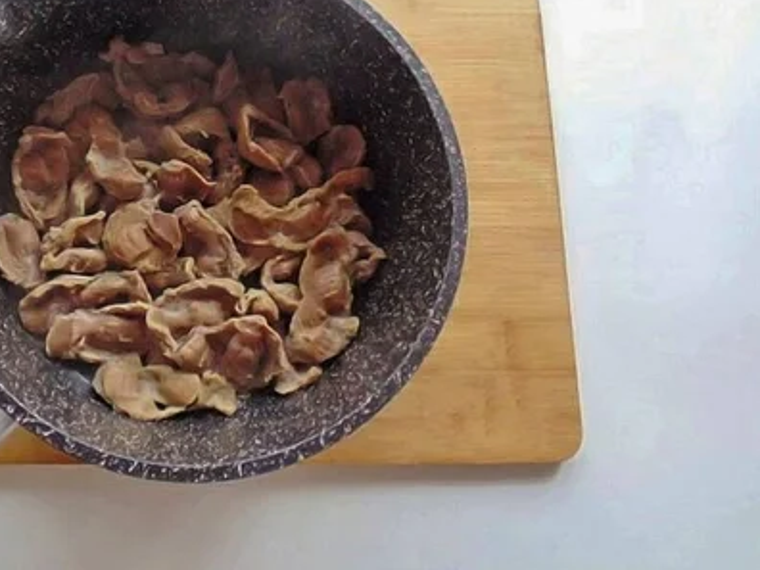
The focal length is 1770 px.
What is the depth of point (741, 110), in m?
0.794
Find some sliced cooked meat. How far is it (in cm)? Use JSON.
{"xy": [323, 302], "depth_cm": 67.5}
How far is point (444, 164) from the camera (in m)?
0.652
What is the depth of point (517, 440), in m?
0.716
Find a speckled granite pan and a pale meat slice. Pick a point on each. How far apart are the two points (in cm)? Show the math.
Speckled granite pan: at (210, 23), depth ~ 71.1 cm
Pale meat slice: at (238, 354), depth ~ 66.6 cm
Difference in the image plane ~ 12.9 cm
Depth difference = 71.1 - 66.6 = 4.5 cm
Total distance = sqrt(difference in the image plane**2 + depth difference**2) = sqrt(12.9**2 + 4.5**2) = 13.7 cm
